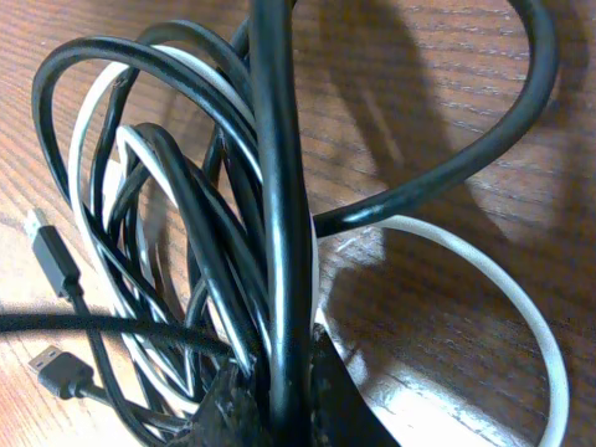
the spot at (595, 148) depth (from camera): 3.0 inches
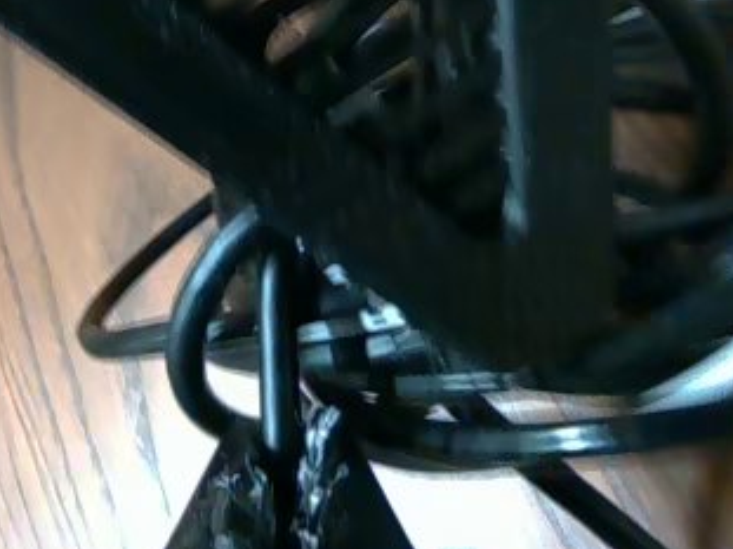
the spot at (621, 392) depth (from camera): 3.2 inches
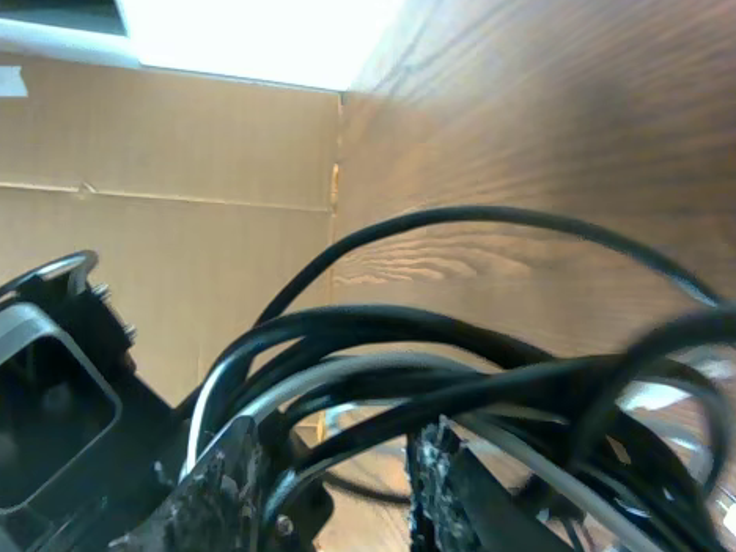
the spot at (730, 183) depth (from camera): 8.6 inches
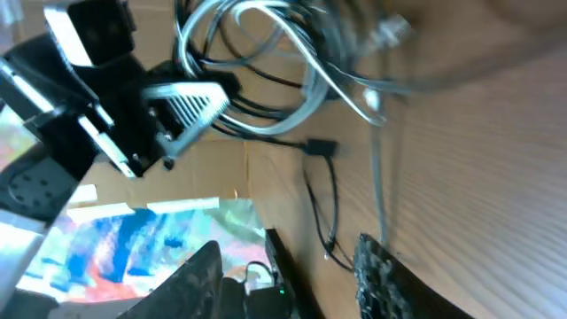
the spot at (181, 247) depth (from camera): 41.1 inches
